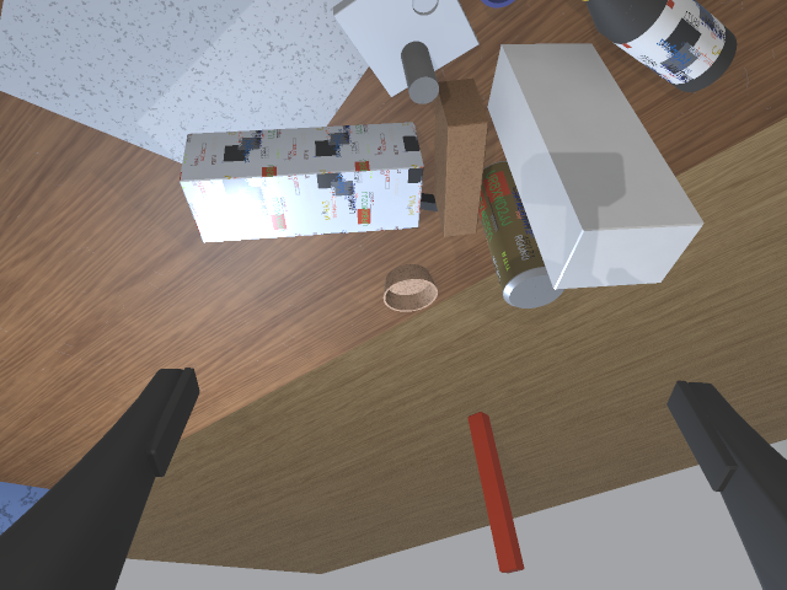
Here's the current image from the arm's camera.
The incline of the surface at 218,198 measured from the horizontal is 0°.
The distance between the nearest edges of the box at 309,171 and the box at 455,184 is 0.02 metres.
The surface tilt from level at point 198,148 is 90°.
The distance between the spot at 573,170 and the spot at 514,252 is 0.12 metres.
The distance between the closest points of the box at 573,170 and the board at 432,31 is 0.02 metres.
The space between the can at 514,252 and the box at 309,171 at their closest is 0.06 metres.
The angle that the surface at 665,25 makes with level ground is 13°.
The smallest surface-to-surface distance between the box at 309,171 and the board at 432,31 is 0.03 metres.
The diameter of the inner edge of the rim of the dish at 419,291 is 0.06 metres.
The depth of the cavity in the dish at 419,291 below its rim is 0.02 metres.
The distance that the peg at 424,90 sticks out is 0.04 metres.
